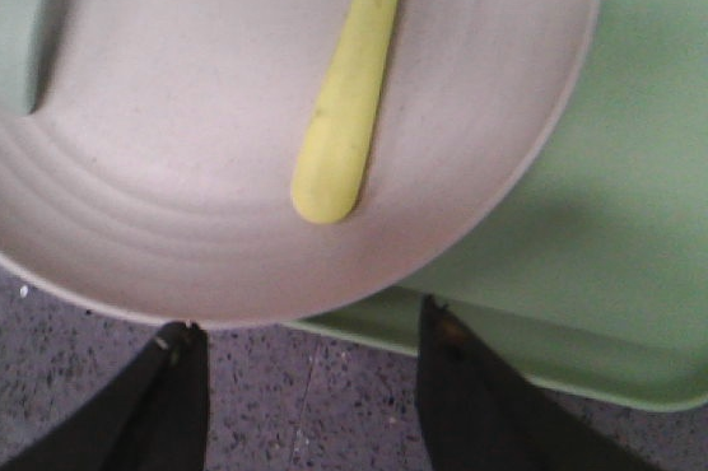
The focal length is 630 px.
Prompt: Toward which side of the frame must the plate @ (135, 197) be moved to get to the green tray @ (582, 280)? Say left or right.
Response: Right

Prompt: Does the gripper overshoot the green tray @ (582, 280) with its fingertips when it advances 7 inches in its pointing direction? Return a boolean.
Response: True

Prompt: Which way in the image, up or down, should the robot move the green tray @ (582, 280) to put it at the plate @ (135, 197)?
Response: Up

